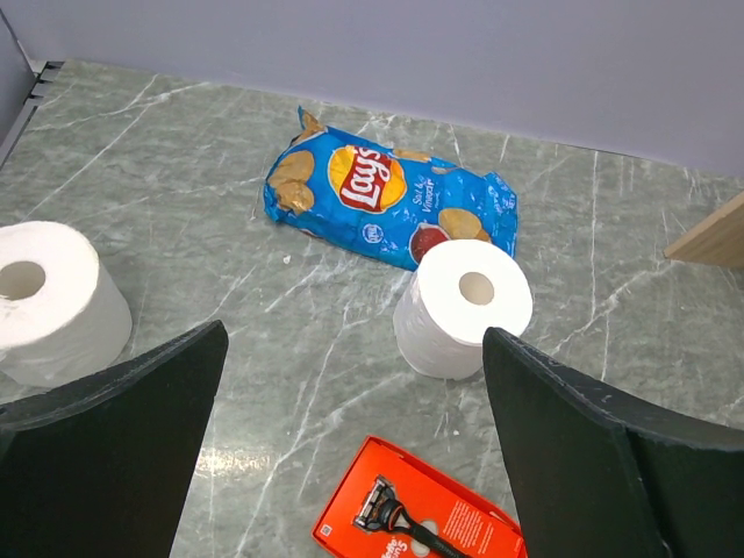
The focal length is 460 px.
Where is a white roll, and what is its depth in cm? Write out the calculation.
Position in the image: (469, 290)
Opposite edges: (403, 352), (513, 260)
Apparent size = √((513 - 403)² + (352 - 260)²) = 143 px
Actual size ≈ 14.5 cm
Distance = focal length × actual size / apparent size = 460 × 14.5 / 143 = 46.6 cm
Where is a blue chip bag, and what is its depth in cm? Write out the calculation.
Position in the image: (386, 204)
Opposite edges: (275, 162), (516, 243)
Apparent size = √((516 - 275)² + (243 - 162)²) = 254 px
Actual size ≈ 30.3 cm
Distance = focal length × actual size / apparent size = 460 × 30.3 / 254 = 54.9 cm
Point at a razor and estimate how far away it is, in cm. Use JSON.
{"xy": [384, 514], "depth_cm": 39.1}
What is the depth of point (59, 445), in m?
0.071
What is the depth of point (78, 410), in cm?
7.7
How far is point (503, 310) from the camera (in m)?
0.413
